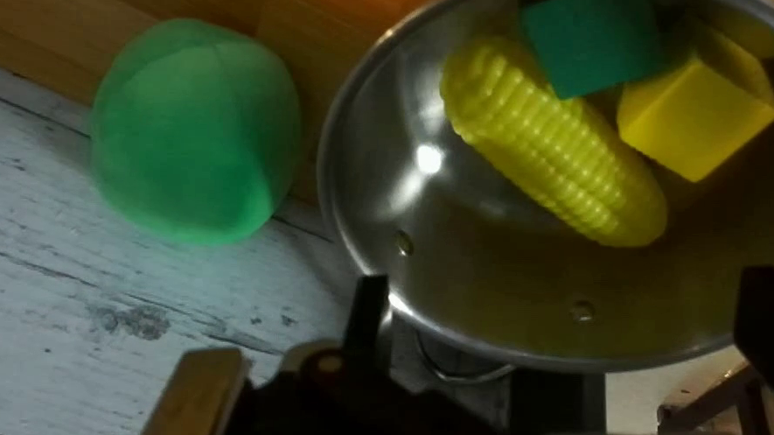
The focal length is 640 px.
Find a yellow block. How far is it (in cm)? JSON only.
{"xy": [695, 111], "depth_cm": 16.4}
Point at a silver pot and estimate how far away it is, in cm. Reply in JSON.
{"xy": [533, 297], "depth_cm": 19.9}
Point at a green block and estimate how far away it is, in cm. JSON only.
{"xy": [590, 30], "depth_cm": 15.7}
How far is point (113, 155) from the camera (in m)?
0.177
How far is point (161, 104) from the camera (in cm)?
17.2
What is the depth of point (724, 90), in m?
0.158
